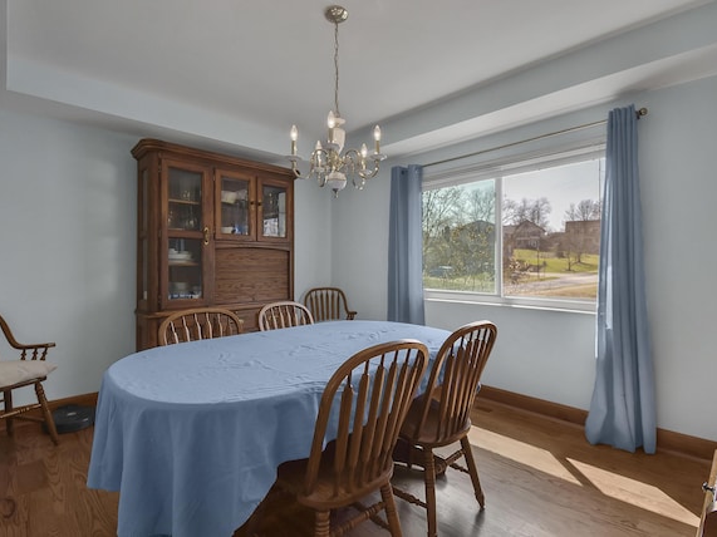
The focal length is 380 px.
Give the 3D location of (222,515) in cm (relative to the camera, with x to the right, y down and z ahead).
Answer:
(-39, 70, 109)

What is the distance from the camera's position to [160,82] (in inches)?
109

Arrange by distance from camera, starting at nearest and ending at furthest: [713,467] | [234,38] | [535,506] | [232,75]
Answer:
[713,467], [535,506], [234,38], [232,75]

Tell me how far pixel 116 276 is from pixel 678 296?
4.10 metres

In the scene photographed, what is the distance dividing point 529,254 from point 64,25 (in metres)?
3.40

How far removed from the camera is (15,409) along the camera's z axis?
2.42 metres

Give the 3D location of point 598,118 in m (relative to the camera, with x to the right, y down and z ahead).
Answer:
(1.67, -1.04, 2.65)

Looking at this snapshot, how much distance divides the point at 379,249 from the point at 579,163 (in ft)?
6.53

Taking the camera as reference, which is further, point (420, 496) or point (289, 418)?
point (420, 496)

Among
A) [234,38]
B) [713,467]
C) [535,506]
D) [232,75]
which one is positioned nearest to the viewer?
[713,467]

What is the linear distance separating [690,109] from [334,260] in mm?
3425

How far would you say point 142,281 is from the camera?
10.5 ft

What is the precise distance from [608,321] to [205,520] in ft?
8.21

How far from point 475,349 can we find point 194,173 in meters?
2.75

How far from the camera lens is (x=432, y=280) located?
3813 millimetres

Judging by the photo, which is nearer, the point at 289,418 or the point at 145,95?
the point at 289,418

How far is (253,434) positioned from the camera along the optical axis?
117cm

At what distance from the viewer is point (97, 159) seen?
312cm

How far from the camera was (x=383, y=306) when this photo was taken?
4.10m

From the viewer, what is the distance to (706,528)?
1.95ft

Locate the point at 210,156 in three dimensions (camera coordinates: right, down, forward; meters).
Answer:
(-1.27, -0.96, 3.28)

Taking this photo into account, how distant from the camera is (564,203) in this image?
2.92 m

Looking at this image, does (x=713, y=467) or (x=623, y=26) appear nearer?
(x=713, y=467)
